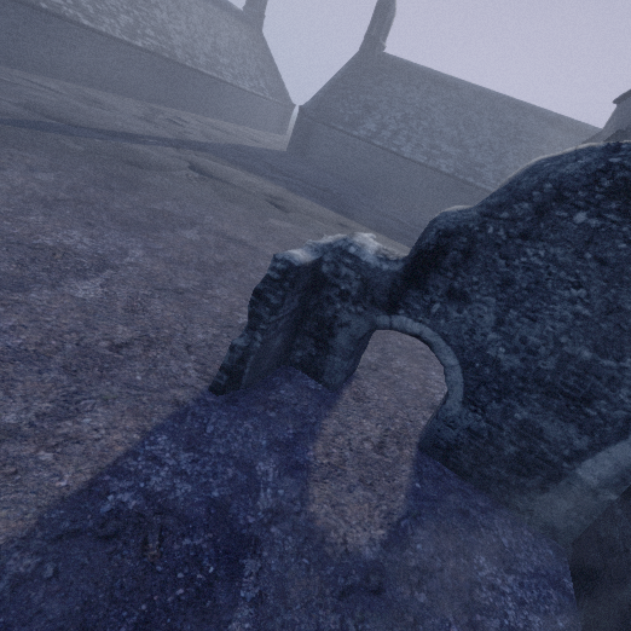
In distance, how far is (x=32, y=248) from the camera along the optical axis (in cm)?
573

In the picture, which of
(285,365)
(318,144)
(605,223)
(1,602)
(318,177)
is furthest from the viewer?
(318,144)

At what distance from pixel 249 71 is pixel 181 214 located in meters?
32.4

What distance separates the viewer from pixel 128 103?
21.7 meters

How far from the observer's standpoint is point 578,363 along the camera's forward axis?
3861 millimetres

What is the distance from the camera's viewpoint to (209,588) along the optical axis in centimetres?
281

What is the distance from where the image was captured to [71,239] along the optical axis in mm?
6349

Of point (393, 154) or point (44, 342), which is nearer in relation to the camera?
point (44, 342)

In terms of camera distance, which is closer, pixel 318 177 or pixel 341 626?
pixel 341 626

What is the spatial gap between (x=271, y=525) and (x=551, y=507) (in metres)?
3.17

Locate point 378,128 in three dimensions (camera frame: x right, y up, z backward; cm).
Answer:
(445, 1313, -2684)

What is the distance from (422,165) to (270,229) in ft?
61.0

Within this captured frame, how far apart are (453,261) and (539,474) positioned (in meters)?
2.55

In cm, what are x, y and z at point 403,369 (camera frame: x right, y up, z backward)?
(148, -90, -656)

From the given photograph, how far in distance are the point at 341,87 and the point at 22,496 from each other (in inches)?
1258

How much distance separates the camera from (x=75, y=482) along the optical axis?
3104 millimetres

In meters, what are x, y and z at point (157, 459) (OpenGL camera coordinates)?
(-1.42, -1.30, -3.52)

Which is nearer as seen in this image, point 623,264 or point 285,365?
point 623,264

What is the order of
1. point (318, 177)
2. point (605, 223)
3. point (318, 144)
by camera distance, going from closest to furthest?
point (605, 223) → point (318, 177) → point (318, 144)

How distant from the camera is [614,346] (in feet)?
12.1

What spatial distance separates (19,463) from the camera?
308cm

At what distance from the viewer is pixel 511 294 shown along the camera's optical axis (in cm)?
399

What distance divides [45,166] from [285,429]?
866cm
